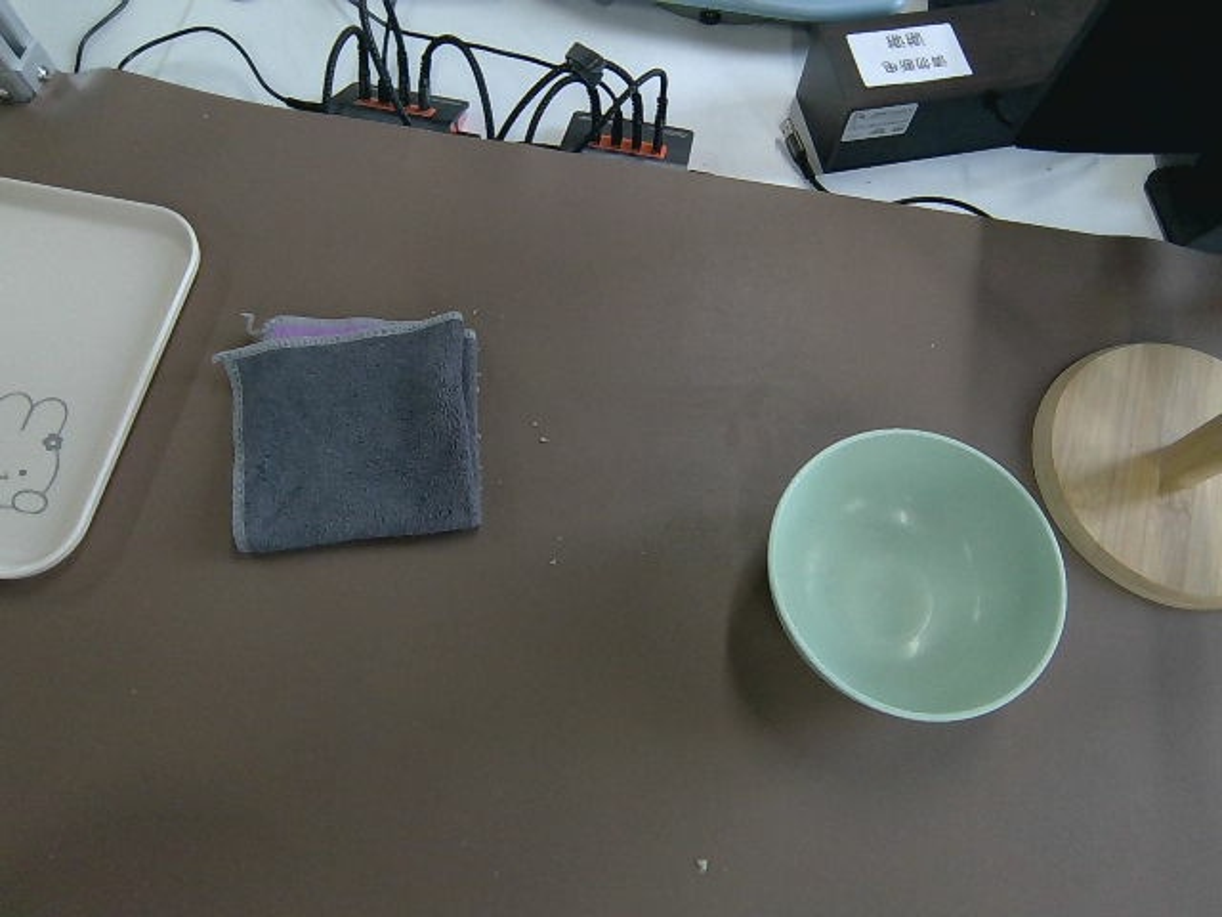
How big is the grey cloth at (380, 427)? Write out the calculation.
Real size ≈ 12.5 cm
Edges: (233, 443), (476, 417)
Size in pixels = √((476 - 233)² + (443 - 417)²) = 244 px
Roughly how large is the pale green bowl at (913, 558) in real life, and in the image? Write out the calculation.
Real size ≈ 13.2 cm
Edges: (770, 575), (1064, 575)
Size in pixels = 1064 - 770 = 294 px
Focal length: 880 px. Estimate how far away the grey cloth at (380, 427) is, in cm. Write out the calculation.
Depth = focal length · real size / size in pixels = 880 · 12.5 / 244 = 45.1 cm
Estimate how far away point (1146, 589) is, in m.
0.45
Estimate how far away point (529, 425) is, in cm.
47.7
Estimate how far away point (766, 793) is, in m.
0.41
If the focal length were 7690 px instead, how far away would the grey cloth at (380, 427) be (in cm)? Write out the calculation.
Depth = focal length · real size / size in pixels = 7690 · 12.5 / 244 = 394.0 cm
